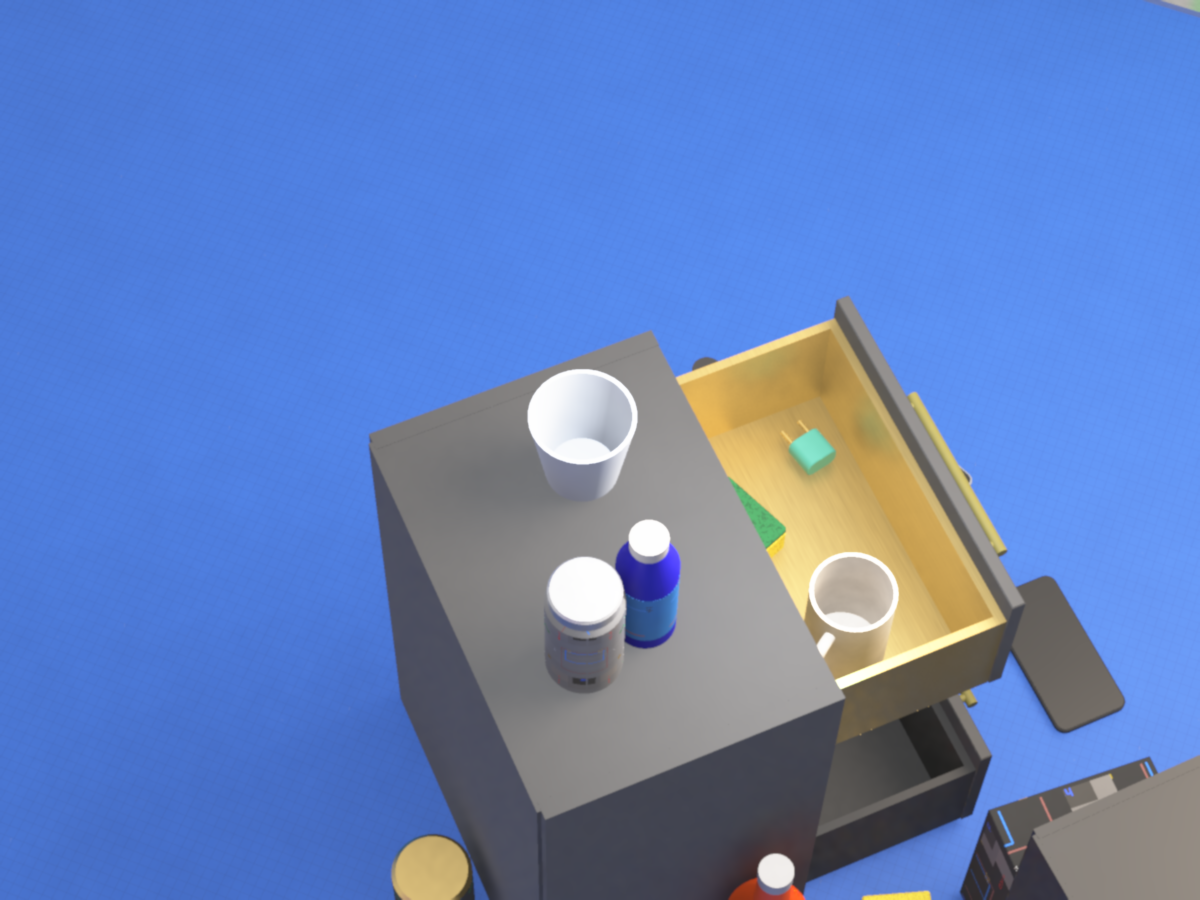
Q1. What's the distance from my viewpoint to the cup at <582, 432>?
1: 2.25 m
2: 9.52 m
3: 4.63 m
4: 1.10 m
A1. 1

Q2. Determine whether the jar at <584, 625> or the charger at <810, 449> is closer to the camera.
1: the jar
2: the charger
A2. 1

Q3. Tell me the distance from the viewpoint to the bottle at <649, 585>.
1: 1.34 m
2: 2.08 m
A3. 2

Q4. Report the depth value at point <630, 704>.
1: 2.15 m
2: 1.41 m
3: 4.95 m
4: 3.26 m
A4. 1

